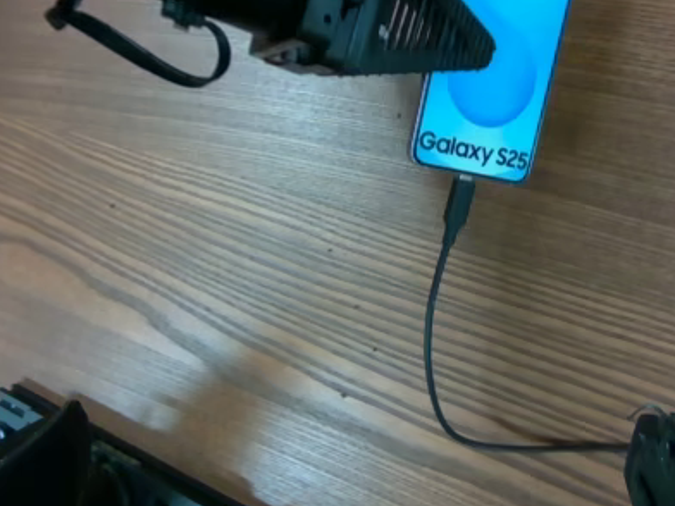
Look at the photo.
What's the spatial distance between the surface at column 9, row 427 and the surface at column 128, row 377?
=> Roughly 5.1 inches.
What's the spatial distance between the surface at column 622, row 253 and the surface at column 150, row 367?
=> Roughly 14.0 inches.
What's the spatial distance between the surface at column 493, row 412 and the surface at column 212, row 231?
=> Roughly 9.3 inches.
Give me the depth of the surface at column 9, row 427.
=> Roughly 19.7 inches.
